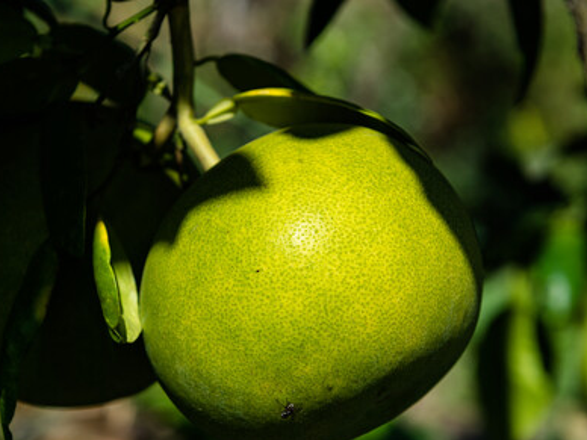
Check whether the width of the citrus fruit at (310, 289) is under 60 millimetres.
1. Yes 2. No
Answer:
2. No
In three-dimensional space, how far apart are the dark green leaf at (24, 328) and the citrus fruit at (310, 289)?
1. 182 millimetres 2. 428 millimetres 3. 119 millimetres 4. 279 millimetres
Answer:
3. 119 millimetres
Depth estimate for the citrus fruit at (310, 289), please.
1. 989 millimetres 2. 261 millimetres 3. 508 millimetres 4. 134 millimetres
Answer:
3. 508 millimetres
